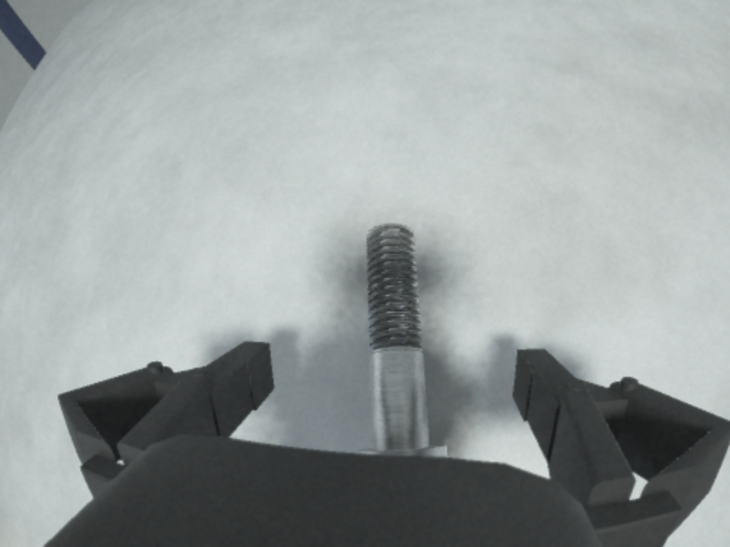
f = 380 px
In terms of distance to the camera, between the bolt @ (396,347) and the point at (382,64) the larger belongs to the point at (382,64).
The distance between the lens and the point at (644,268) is 138 mm.
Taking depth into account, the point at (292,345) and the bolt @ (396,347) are 55 mm apart.
